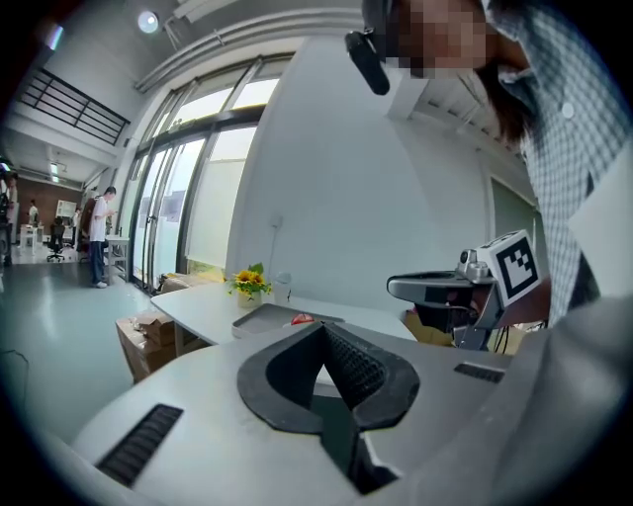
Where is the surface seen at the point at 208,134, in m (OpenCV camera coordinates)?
(-1.464, -1.545, 1.393)

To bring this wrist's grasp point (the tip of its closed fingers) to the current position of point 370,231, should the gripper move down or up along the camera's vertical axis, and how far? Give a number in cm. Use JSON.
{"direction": "up", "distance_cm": 19.2}

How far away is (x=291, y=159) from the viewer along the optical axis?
41.18 inches

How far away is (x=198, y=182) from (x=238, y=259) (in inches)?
51.36

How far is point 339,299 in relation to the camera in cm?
103.1

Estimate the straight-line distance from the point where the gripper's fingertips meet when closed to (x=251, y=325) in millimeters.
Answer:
497

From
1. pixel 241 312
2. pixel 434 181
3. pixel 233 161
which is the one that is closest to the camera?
pixel 241 312

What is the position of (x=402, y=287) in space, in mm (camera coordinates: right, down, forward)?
(106, 46, 174)

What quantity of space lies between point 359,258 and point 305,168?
0.78 m

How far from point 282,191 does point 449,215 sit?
1.35 meters

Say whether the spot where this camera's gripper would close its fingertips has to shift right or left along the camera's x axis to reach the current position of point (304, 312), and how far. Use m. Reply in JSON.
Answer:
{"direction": "left", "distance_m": 0.076}

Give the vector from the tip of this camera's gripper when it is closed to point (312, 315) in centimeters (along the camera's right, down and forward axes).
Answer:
(-3.9, 23.5, 52.5)

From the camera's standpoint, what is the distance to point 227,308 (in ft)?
1.93

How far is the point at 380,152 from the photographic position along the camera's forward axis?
0.99 m

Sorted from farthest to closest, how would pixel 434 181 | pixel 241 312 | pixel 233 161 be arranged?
pixel 233 161, pixel 434 181, pixel 241 312

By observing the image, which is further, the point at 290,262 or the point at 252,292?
the point at 290,262

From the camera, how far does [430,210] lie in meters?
0.98

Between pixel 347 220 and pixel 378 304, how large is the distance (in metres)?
0.65

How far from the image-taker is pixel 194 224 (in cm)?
149.5

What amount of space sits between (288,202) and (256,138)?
0.69 metres

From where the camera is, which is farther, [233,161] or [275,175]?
[233,161]

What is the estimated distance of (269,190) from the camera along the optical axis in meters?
1.07

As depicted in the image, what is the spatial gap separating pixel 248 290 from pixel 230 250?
2.025ft

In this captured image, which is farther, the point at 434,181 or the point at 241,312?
the point at 434,181

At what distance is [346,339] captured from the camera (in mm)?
79

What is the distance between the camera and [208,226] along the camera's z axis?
147.5 centimetres

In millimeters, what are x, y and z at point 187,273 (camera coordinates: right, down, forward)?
(-1685, 281, 1537)
